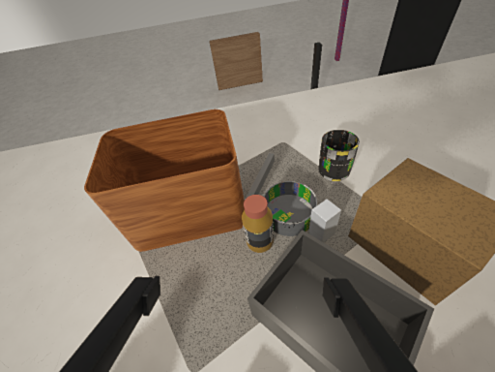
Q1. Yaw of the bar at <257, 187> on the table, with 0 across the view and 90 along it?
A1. 68°

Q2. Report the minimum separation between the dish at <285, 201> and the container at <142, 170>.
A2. 3 cm

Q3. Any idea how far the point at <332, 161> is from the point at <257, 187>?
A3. 13 cm

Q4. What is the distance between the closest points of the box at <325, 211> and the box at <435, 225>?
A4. 2 cm

